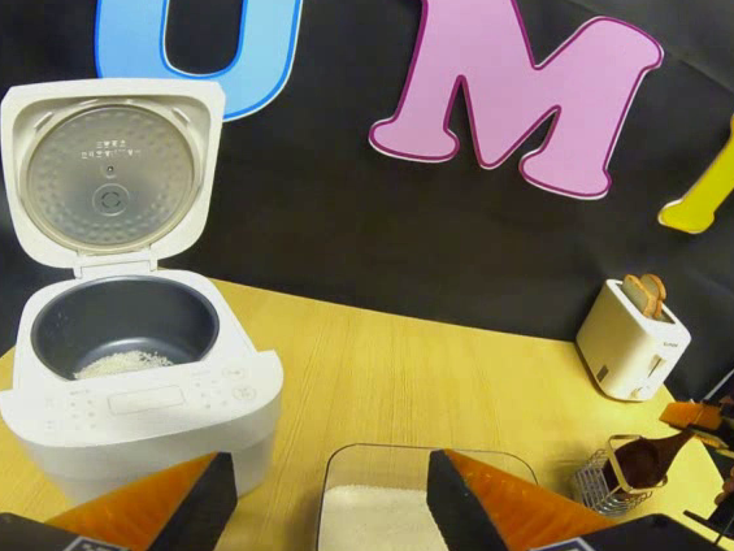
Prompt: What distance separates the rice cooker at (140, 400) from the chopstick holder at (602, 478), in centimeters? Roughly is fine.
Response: 49 cm.

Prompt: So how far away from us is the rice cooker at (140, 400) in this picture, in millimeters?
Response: 246 mm.

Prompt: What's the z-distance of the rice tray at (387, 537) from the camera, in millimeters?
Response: 333 mm.

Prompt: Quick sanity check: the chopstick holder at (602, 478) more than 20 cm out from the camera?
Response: Yes.

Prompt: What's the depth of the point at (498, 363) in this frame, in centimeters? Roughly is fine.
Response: 68 cm.

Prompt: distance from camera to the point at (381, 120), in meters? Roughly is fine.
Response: 0.49 m.

